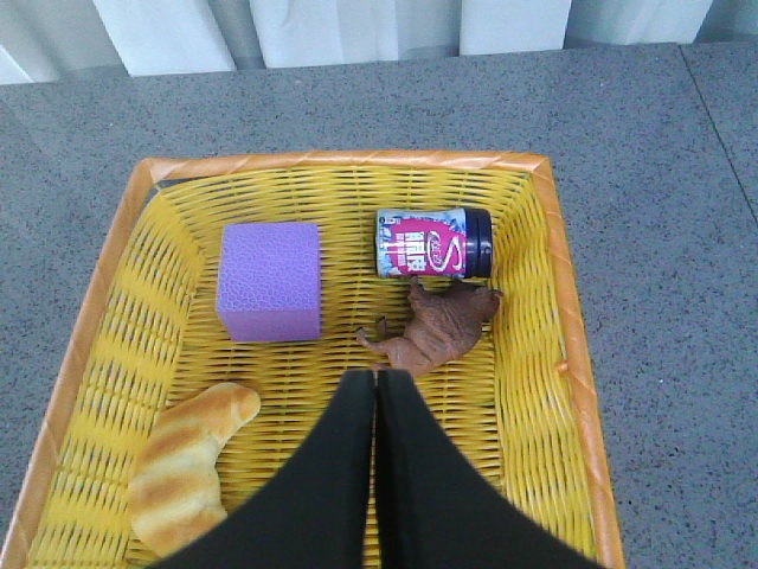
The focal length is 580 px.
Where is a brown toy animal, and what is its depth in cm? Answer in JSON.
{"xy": [438, 327], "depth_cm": 37.1}
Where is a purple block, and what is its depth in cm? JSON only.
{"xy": [271, 281], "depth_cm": 35.6}
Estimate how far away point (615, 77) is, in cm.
52.3
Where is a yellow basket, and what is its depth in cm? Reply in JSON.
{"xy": [557, 296], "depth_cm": 34.9}
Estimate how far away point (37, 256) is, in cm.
45.2
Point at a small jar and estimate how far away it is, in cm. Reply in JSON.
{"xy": [432, 243], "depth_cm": 38.7}
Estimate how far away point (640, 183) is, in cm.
46.4
